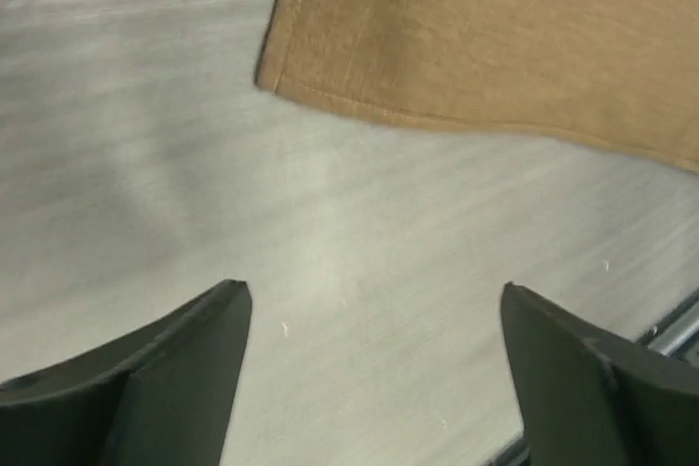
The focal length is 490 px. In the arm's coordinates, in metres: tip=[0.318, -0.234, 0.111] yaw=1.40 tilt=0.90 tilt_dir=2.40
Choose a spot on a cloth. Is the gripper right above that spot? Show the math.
Cloth: at (590, 37)
Spot straight below the gripper: (260, 245)
Offset right in the image ≈ 0.240 m
Offset up in the image ≈ 0.123 m
Image right, in the arm's axes = (cos(yaw), sin(yaw)) = (cos(1.40), sin(1.40)) = (0.170, 0.985)
Image up, in the arm's axes = (-sin(yaw), cos(yaw)) = (-0.985, 0.170)
Move = offset right × image right + offset up × image up = 0.240 × (0.170, 0.985) + 0.123 × (-0.985, 0.170) = (-0.080, 0.257) m
Goal = tip + move = (0.318, -0.234) + (-0.080, 0.257) = (0.238, 0.023) m
Distance to move = √((-0.080)² + 0.257²) = 0.269 m
Lined up (within 0.02 m)? 0.269 ≥ 0.02, so no
